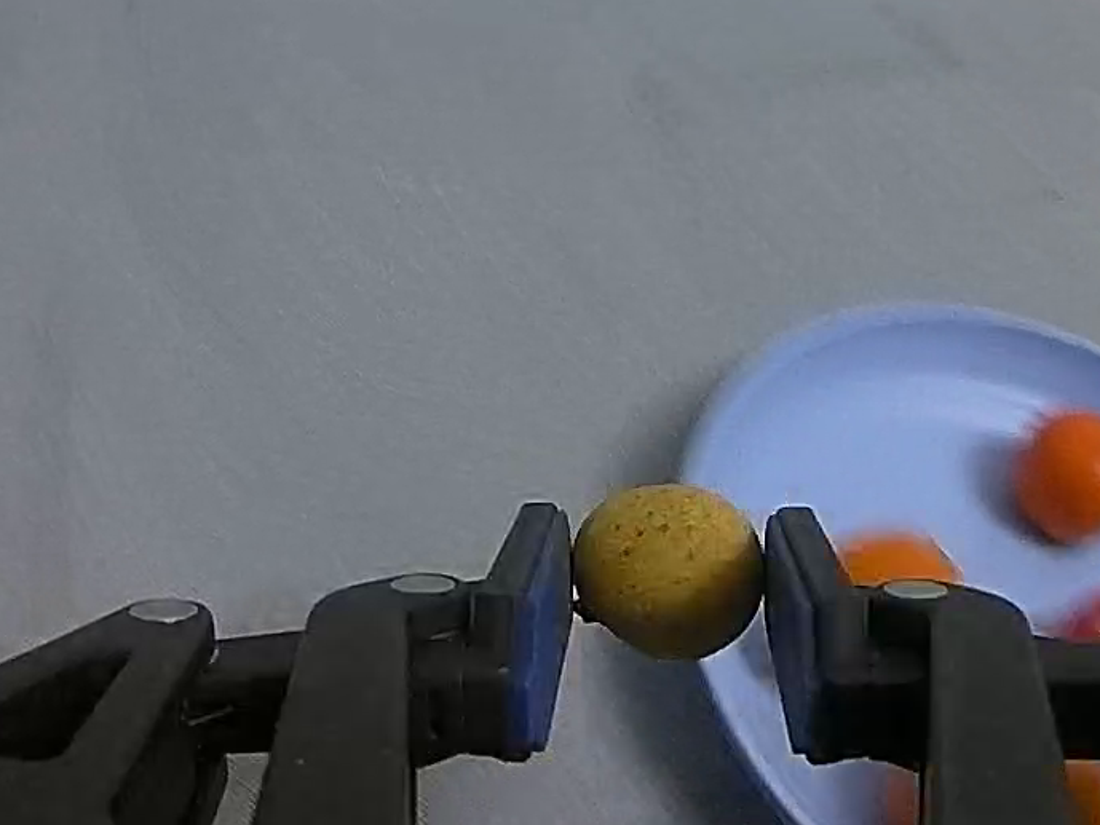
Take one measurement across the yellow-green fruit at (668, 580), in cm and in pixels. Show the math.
Real span ≈ 2.2 cm
Endpoints: (668, 484), (668, 658)
Span in pixels = 658 - 484 = 174 px
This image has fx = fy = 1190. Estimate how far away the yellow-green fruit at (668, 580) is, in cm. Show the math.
Distance = focal length · real span / span in pixels = 1190 · 2.2 / 174 = 15.0 cm
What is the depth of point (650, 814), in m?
0.220
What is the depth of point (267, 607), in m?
0.230
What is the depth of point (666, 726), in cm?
23.6
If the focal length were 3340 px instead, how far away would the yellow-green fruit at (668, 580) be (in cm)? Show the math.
Distance = focal length · real span / span in pixels = 3340 · 2.2 / 174 = 42.2 cm
